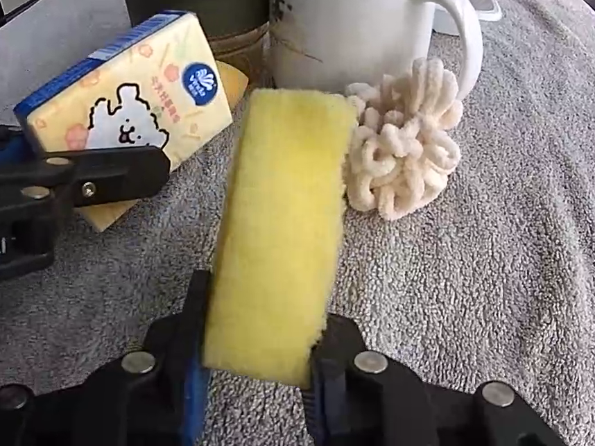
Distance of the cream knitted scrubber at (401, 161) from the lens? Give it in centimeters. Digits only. 15.7
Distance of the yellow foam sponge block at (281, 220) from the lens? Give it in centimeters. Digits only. 8.7
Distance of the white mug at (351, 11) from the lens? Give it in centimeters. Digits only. 17.3
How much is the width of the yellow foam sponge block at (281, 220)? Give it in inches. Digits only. 1.0
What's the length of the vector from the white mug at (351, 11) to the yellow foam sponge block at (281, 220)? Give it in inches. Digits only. 4.9
